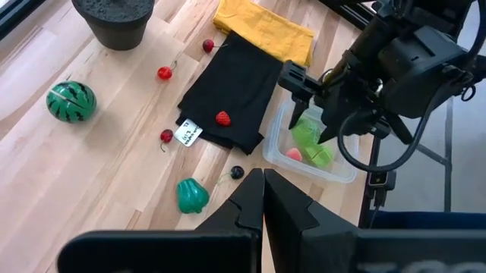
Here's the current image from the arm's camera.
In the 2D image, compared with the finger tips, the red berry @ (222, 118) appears higher.
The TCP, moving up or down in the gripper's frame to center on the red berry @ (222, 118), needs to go 6.6 centimeters down.
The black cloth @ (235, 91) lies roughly 40.6 centimeters from the fingertips.
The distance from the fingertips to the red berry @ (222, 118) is 35.6 centimeters.
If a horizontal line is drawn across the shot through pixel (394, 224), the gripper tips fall above it.
